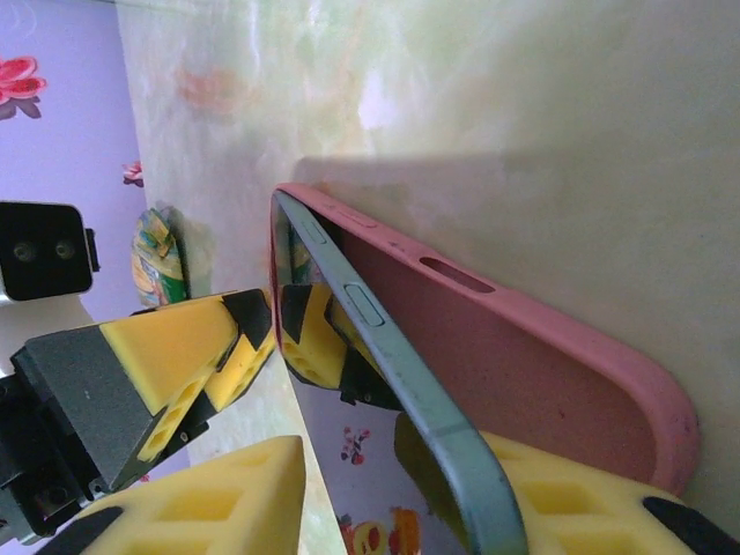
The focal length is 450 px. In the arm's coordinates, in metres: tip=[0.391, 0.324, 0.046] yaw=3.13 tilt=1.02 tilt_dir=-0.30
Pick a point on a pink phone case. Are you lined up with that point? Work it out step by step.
Pink phone case: at (540, 380)
Spot straight below the gripper: (485, 414)
Offset right in the picture: about 0.015 m
Offset up in the picture: about 0.014 m
Picture right, in the arm's axes = (cos(yaw), sin(yaw)) = (cos(3.13), sin(3.13)) = (-1.000, 0.012)
Picture up, in the arm's axes = (-sin(yaw), cos(yaw)) = (-0.012, -1.000)
Move = offset right * picture right + offset up * picture up = 0.015 * (-1.000, 0.012) + 0.014 * (-0.012, -1.000) = (-0.015, -0.014) m
Target = tip + move = (0.391, 0.324) + (-0.015, -0.014) = (0.376, 0.310) m
Distance to move = sqrt((-0.015)^2 + (-0.014)^2) = 0.021 m
Lined up (within 0.02 m)? 0.021 >= 0.02, so no
